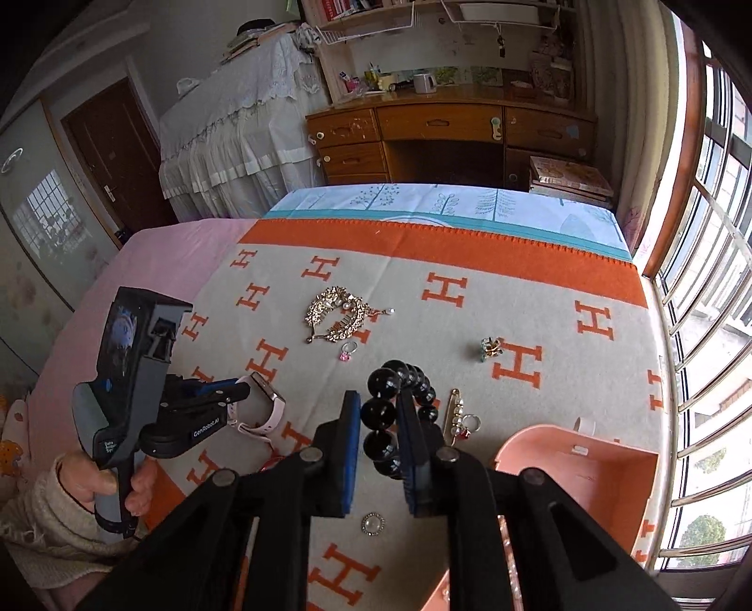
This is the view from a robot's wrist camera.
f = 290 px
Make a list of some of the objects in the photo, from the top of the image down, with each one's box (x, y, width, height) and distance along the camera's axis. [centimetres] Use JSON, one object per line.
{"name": "white mug", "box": [413, 73, 24, 21], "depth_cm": 83.7}
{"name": "wooden desk", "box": [307, 85, 289, 106], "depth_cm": 84.1}
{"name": "gold bracelet", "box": [304, 287, 90, 57], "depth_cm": 31.5}

